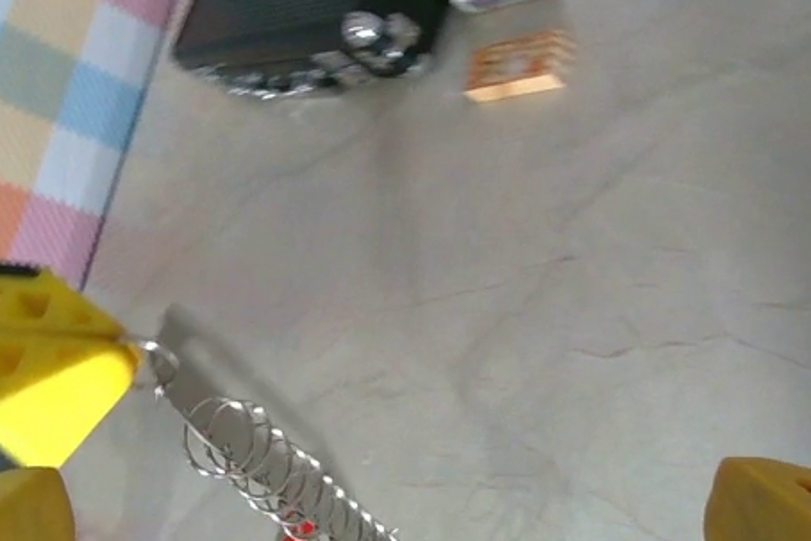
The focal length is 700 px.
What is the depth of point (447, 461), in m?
0.353
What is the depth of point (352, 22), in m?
0.417
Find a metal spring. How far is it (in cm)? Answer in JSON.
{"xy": [300, 500], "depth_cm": 22.4}
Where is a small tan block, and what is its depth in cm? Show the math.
Pixel: (518, 66)
Opposite edges: (466, 76), (572, 55)
Span in pixels = √((572 − 466)² + (76 − 55)²) = 108 px
Actual span ≈ 6.3 cm
Distance from the camera = focal length × actual span / span in pixels = 700 × 6.3 / 108 = 40.8 cm
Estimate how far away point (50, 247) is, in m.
0.829
